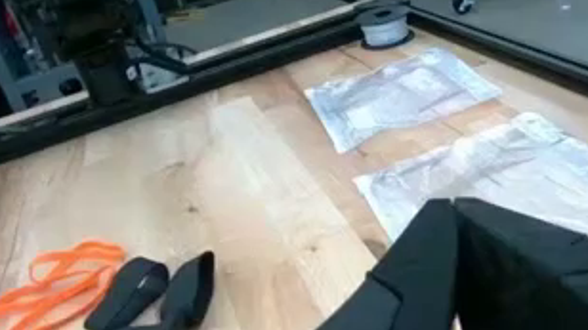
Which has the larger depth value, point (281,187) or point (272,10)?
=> point (272,10)
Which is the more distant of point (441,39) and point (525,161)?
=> point (441,39)
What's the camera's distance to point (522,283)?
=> 2.8 inches
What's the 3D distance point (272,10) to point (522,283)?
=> 148.6 inches
